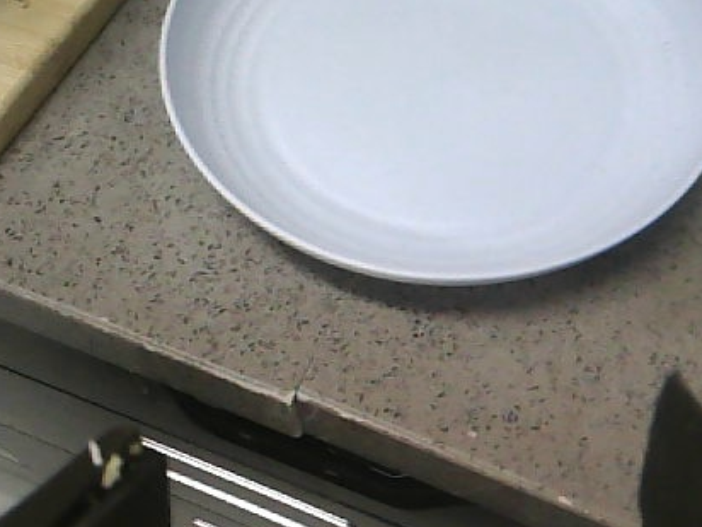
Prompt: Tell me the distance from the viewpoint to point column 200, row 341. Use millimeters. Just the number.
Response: 306

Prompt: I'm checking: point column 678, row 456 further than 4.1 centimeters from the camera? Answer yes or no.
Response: yes

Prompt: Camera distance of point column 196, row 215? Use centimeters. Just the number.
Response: 33.4

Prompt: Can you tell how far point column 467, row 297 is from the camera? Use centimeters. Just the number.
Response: 31.2

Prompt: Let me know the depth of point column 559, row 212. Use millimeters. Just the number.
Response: 318

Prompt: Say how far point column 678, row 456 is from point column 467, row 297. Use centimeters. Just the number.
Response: 21.3

